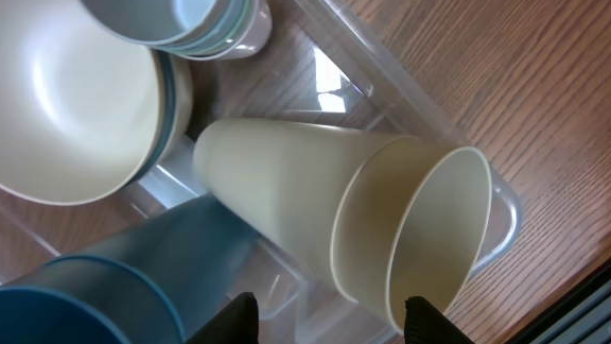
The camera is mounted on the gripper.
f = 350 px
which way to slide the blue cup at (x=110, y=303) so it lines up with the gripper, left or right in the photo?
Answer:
right
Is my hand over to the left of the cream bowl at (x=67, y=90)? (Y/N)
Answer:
N
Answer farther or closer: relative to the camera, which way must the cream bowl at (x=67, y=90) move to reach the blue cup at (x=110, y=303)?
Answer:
closer
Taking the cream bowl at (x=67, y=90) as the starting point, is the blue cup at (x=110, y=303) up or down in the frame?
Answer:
down
